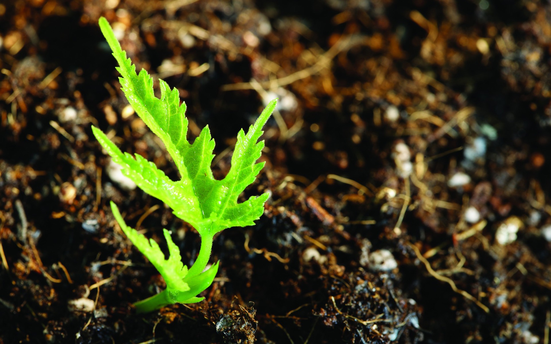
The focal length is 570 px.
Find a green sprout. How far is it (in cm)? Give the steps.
Location: (191, 186)
Endpoints: (105, 19), (202, 299)
Size in pixels = √((202 − 105)² + (299 − 19)²) = 296 px
Real size ≈ 4.8 cm
Distance from the camera = focal length × real size / size in pixels = 570 × 4.8 / 296 = 9.2 cm
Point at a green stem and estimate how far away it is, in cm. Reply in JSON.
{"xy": [201, 257], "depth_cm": 9.2}
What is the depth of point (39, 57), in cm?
13.1
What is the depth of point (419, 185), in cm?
12.7
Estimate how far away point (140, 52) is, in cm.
13.1
